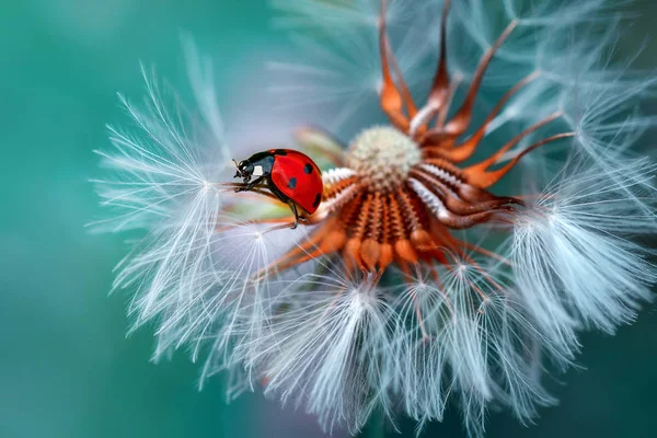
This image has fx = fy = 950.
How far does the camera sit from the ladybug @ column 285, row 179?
0.065 meters
